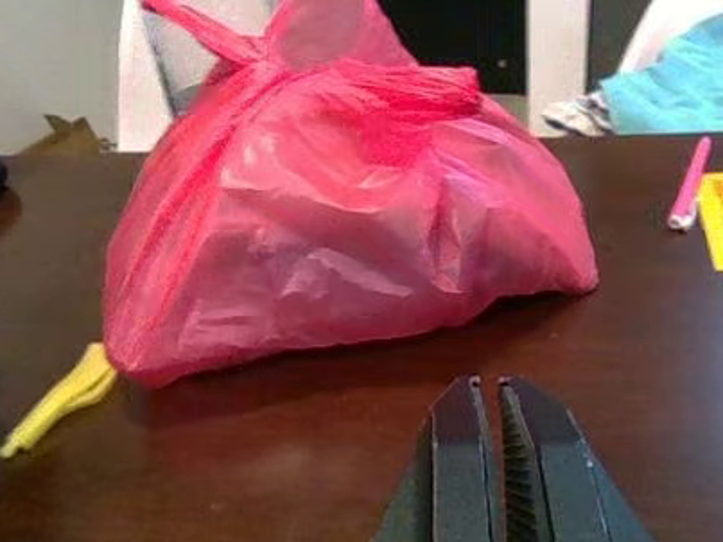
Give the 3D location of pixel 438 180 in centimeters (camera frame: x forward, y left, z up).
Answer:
(28.3, -3.1, 3.5)

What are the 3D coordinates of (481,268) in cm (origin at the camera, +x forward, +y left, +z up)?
(29.1, -4.9, 0.1)

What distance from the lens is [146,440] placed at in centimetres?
29.7

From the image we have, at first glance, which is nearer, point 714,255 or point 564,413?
point 564,413

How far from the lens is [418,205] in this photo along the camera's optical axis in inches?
10.83

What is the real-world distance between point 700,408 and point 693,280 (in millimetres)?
87

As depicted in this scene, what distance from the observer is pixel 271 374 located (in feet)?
1.05

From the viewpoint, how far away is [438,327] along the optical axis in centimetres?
30.5

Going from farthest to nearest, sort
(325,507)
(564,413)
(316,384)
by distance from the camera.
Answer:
1. (316,384)
2. (325,507)
3. (564,413)

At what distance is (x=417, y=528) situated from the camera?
2.97 inches

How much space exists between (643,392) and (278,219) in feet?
0.51

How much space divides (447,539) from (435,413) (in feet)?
0.07

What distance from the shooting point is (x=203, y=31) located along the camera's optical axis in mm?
334

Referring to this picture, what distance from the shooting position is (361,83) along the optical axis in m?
0.29

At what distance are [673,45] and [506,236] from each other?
63.0cm

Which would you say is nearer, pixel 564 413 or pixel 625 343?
pixel 564 413

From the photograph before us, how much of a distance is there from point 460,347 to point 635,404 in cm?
7.9

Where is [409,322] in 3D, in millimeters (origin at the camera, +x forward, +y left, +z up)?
(292, -20, -21)

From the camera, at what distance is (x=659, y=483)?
235 millimetres

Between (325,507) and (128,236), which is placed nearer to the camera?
(325,507)

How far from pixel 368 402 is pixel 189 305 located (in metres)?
0.08

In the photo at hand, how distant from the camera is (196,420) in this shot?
30.2 centimetres

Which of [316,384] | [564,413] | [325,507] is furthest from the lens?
[316,384]
